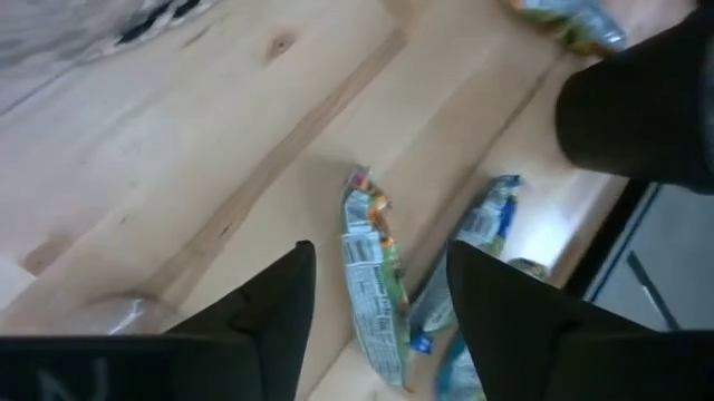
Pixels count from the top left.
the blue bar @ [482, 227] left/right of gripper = right
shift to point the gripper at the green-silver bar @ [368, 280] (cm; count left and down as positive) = (+0.4, +5.3)
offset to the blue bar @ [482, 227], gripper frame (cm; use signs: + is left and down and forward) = (-7.0, +4.2, +11.3)
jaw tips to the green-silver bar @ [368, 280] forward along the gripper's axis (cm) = 7.1
